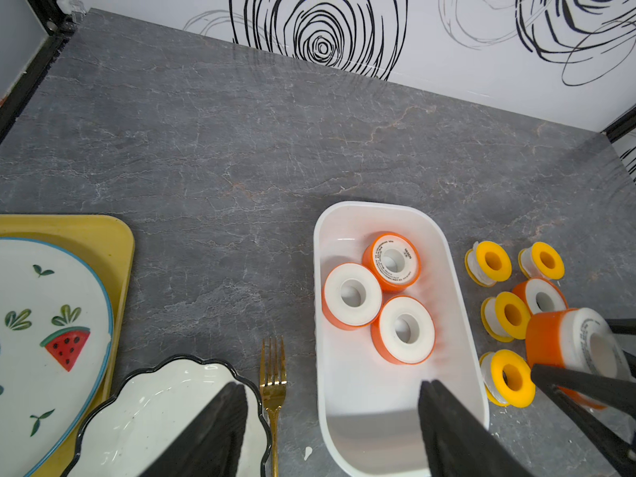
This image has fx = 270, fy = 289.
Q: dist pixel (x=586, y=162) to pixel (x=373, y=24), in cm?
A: It's about 54.1 centimeters.
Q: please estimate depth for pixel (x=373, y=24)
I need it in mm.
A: Pixel (x=373, y=24) sits about 480 millimeters away.
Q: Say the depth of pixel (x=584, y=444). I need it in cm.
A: That's 30.7 centimeters.
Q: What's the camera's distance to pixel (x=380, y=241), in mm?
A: 341 millimeters from the camera.
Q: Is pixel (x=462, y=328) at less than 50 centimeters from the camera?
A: Yes.
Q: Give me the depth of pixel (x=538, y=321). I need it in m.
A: It's roughly 0.221 meters from the lens.
